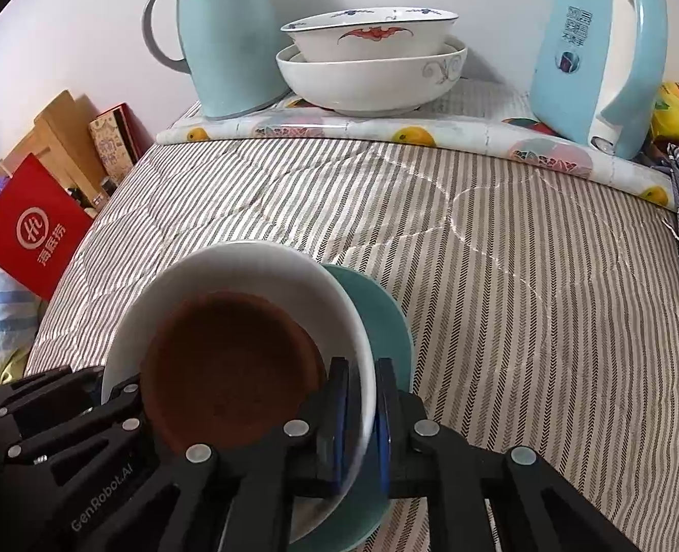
How much distance lies between the pale blue jug near column 224, row 38 and the teal ceramic plate near column 384, row 328, point to point? No need to be exact. -> 0.35 metres
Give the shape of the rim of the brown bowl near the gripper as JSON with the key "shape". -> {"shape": "round"}
How do the grey-and-white striped quilted cloth near column 506, row 298 and the fruit-print mat near column 457, row 137 compare, which is closer to the camera? -> The grey-and-white striped quilted cloth
Checking: how far is the pale blue jug near column 224, row 38 from my camera right now? No need to be exact. -> 0.26 metres
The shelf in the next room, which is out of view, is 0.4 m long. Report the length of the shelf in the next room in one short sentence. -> The shelf in the next room is 0.4 m long.
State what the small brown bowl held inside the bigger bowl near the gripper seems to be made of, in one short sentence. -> It seems to be made of clay or earthenware.
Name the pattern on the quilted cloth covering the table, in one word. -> Stripes
What distance separates the white ceramic bowl near column 252, row 267 from the camera? No need to be exact. -> 0.14 metres
